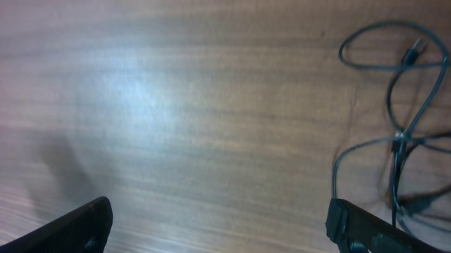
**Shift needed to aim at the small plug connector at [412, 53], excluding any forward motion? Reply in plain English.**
Move the gripper 23.1 cm right and 3.7 cm up.

